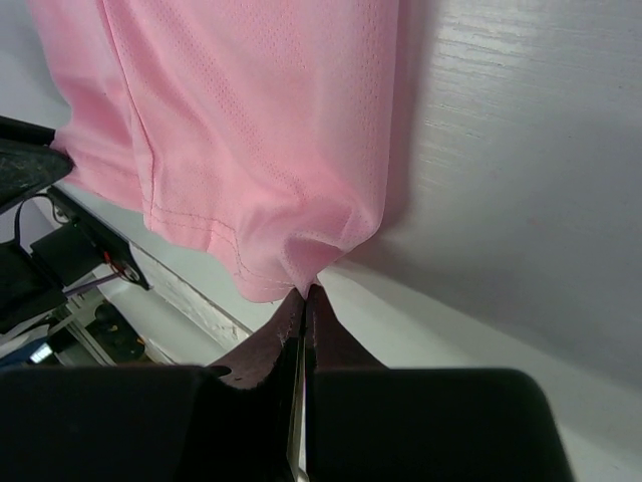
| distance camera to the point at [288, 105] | 12.5cm |
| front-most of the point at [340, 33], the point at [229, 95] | the point at [340, 33] |
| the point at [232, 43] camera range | 12.4cm |
